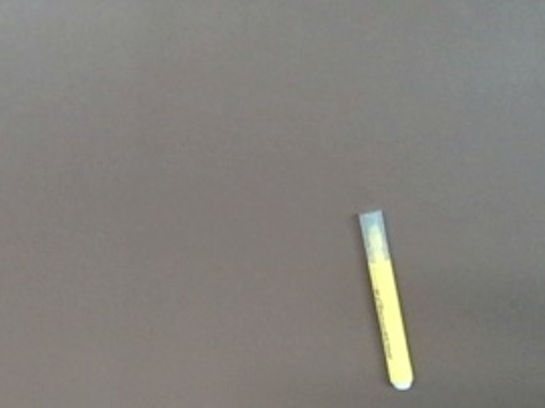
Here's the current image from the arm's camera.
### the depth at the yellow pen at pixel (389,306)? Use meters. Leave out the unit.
0.575

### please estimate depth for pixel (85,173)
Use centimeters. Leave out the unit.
54.6

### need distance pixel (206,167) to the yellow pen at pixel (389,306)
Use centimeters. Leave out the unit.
16.4

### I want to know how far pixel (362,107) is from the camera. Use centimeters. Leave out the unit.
55.5

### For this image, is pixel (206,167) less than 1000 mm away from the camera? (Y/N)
Y

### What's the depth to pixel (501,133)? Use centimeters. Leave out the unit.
56.4

